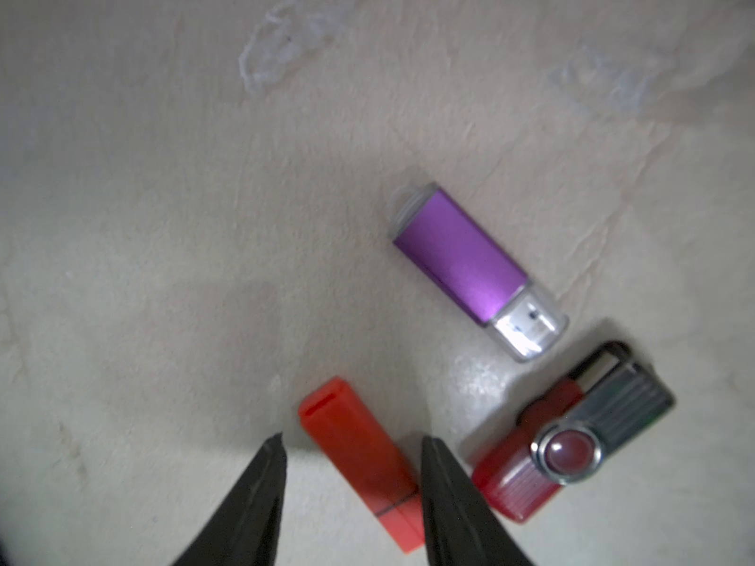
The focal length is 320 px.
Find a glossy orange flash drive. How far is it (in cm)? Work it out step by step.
Pixel: (359, 460)
Opposite edges: (348, 483), (396, 446)
Span in the image = √((396 − 348)² + (483 − 446)²) = 61 px
Actual span ≈ 1.7 cm
Distance = focal length × actual span / span in the image = 320 × 1.7 / 61 = 8.9 cm
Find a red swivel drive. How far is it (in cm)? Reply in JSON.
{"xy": [604, 416], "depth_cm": 7.7}
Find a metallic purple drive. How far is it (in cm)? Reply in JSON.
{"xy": [461, 255], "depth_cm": 7.7}
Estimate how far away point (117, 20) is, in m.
0.078
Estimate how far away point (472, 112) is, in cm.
7.5
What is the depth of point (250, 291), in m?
0.089
